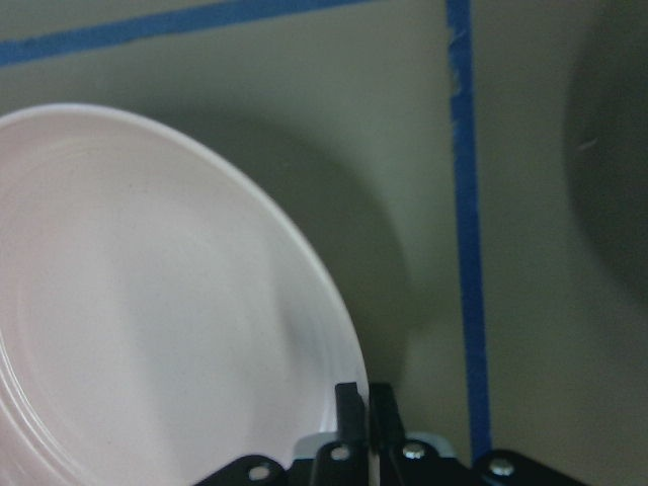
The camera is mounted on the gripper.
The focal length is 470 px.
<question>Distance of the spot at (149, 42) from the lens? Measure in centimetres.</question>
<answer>Close to 21 centimetres.</answer>
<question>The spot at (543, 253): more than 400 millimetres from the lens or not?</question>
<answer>No</answer>
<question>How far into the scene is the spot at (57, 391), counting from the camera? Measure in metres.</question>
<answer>I'd say 0.20 metres.</answer>
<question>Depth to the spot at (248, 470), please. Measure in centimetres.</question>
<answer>10 centimetres.</answer>
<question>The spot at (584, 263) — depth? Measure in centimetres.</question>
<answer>I'd estimate 21 centimetres.</answer>
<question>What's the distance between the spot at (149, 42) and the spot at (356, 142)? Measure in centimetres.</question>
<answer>About 10 centimetres apart.</answer>
